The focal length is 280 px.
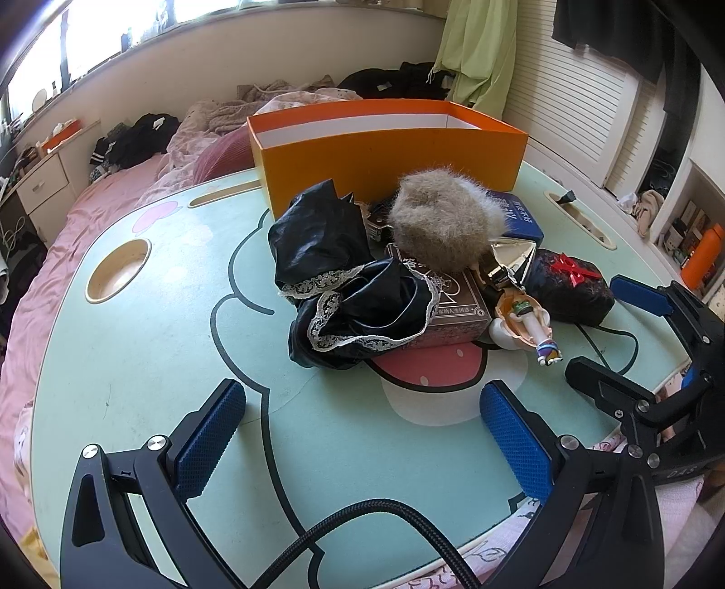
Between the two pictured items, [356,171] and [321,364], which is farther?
[356,171]

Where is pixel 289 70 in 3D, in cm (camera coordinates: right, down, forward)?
(-32.2, -107.9, 90.6)

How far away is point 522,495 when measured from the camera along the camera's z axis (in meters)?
0.08

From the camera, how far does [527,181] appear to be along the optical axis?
0.27 m

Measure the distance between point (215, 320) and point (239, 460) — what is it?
0.08 meters

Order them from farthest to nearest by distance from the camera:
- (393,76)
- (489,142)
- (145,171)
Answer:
1. (393,76)
2. (145,171)
3. (489,142)

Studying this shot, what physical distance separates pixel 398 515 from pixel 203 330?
134 millimetres

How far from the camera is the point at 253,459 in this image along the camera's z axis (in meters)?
0.10

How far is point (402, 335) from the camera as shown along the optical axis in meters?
0.11

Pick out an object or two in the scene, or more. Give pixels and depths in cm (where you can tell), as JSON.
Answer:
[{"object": "empty orange box", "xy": [389, 154], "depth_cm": 17.0}, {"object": "black cable", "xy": [363, 512]}, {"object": "mint table", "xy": [136, 362], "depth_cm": 12.3}]

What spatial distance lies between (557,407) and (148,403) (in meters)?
0.21

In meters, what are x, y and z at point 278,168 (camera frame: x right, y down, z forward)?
(-0.049, -0.084, 0.151)

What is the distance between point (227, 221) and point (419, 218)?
164 mm

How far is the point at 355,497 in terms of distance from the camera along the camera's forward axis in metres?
0.09

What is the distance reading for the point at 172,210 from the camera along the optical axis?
22.7cm

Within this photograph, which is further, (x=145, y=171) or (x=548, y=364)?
(x=145, y=171)

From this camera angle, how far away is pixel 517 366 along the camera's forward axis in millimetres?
122

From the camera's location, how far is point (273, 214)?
17.6cm
